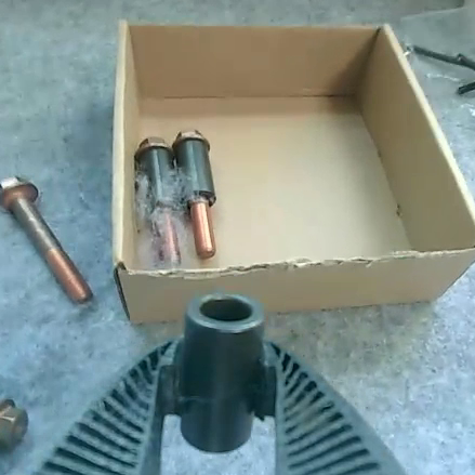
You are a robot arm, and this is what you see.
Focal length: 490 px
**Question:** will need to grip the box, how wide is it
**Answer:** roughly 154 millimeters

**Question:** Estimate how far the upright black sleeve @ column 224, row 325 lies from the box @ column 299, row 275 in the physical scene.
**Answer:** roughly 93 millimeters

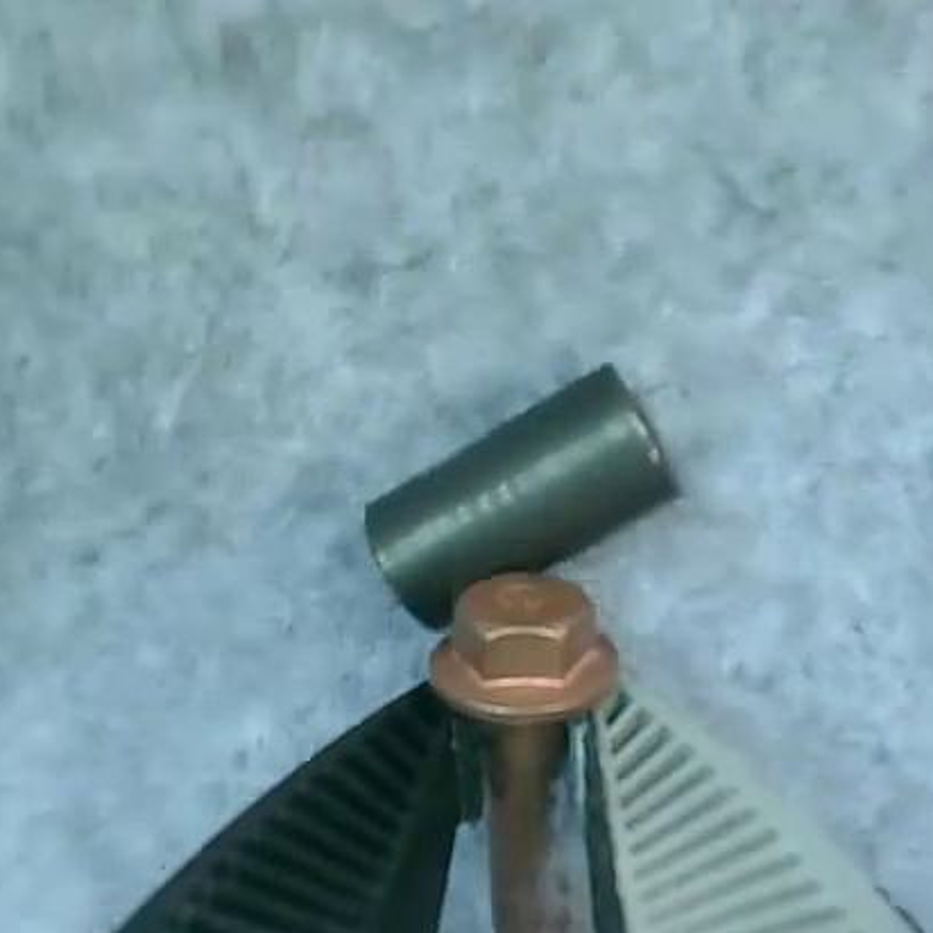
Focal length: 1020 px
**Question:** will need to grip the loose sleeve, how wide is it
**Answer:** roughly 17 millimeters

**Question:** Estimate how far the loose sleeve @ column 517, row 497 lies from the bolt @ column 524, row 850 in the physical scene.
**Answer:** roughly 41 millimeters

